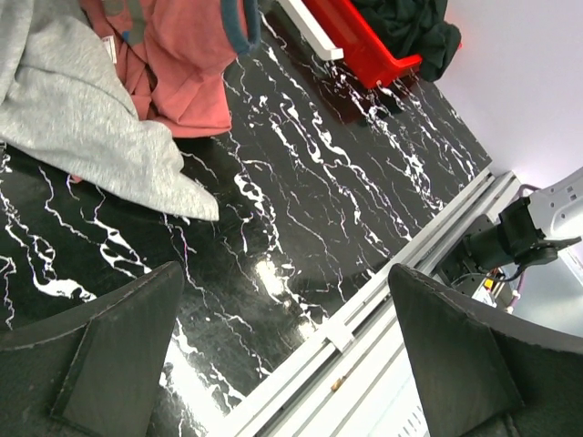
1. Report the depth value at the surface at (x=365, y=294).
Approximately 45.2 cm.
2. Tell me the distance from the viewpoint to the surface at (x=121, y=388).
Approximately 9.4 cm.
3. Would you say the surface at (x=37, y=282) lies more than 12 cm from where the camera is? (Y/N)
Y.
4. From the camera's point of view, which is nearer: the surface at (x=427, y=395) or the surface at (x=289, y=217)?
The surface at (x=427, y=395).
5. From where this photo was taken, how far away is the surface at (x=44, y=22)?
Approximately 32.6 cm.
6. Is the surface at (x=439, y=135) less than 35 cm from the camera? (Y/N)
N.
